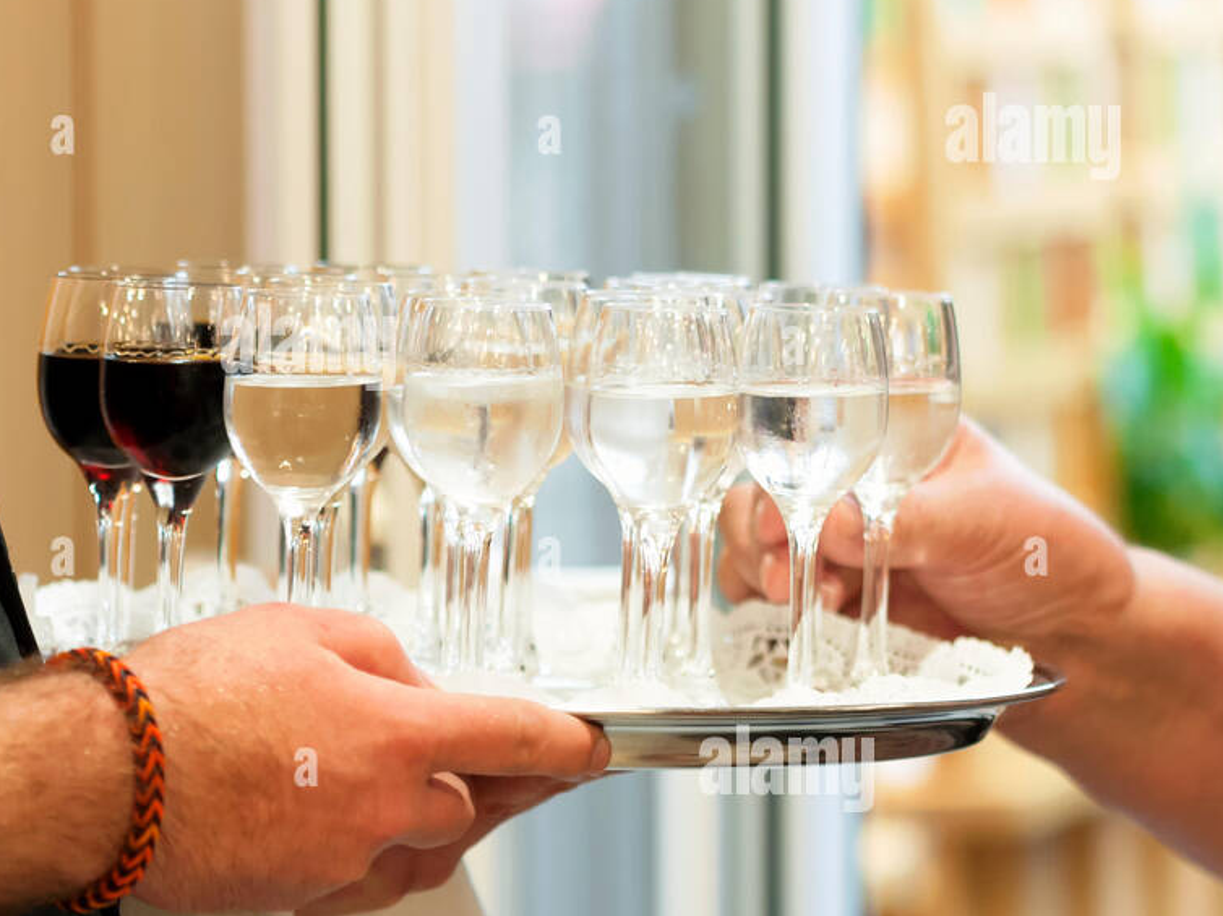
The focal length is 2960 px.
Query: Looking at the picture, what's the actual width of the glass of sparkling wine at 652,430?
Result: ~1.7 inches
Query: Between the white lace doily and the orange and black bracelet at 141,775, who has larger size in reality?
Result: The white lace doily
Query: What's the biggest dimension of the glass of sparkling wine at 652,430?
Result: ~4.3 inches
